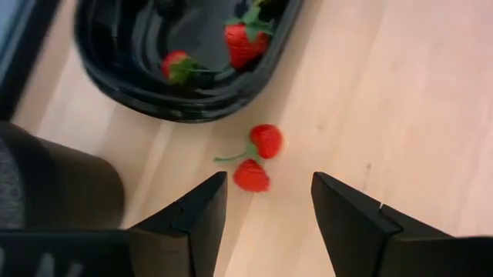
Since the black tray seen at (x=127, y=38) won't move, the red berry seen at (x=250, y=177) must go to the left in the image to meet it.
Toward the black tray seen at (x=127, y=38), the red berry must move in the image in this vertical direction: up.
